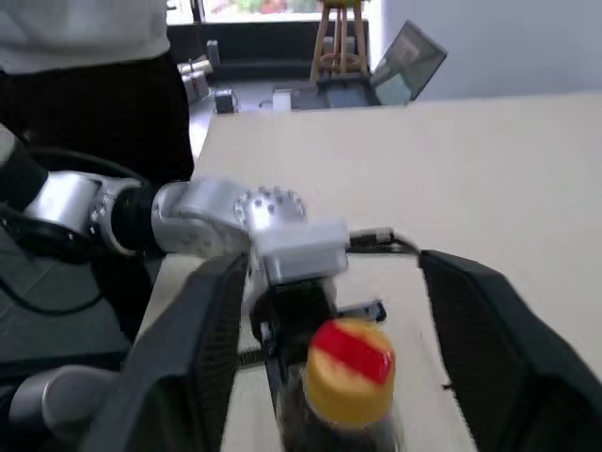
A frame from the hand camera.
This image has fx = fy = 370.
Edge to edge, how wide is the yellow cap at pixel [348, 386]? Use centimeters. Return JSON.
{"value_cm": 2.9}
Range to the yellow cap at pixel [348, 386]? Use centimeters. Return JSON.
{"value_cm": 11.5}
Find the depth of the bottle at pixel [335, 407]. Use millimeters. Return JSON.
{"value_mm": 118}
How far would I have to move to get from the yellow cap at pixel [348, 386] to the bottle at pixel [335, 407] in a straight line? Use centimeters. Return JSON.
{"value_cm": 0.9}
